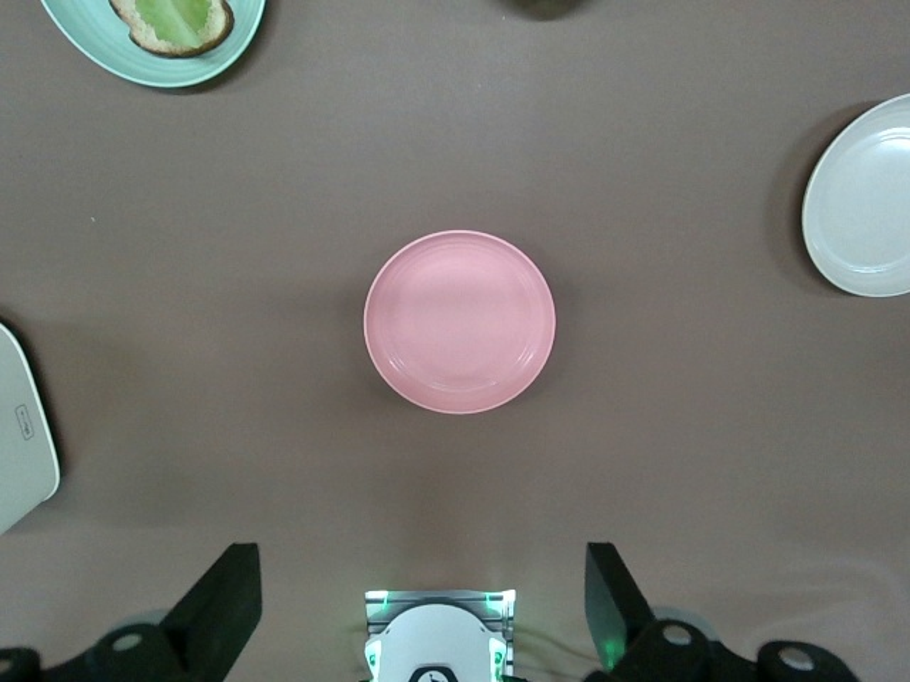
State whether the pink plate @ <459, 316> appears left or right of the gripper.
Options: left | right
right
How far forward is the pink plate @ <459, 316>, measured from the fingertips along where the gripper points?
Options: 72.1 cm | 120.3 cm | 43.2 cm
43.2 cm
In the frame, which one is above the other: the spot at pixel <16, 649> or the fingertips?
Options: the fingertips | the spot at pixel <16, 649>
the fingertips
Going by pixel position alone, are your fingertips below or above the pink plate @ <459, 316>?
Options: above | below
below
